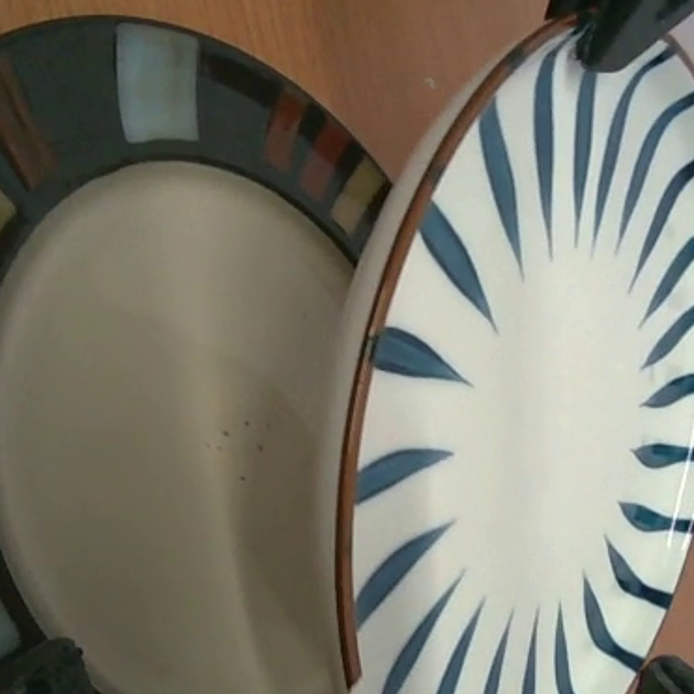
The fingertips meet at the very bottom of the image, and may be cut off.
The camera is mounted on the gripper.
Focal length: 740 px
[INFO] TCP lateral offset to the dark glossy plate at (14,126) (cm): 7.6 to the left
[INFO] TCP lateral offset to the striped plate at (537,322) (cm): 4.2 to the right
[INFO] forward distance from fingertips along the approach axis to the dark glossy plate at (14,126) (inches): 3.8
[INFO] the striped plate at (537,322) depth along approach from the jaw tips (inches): 4.2
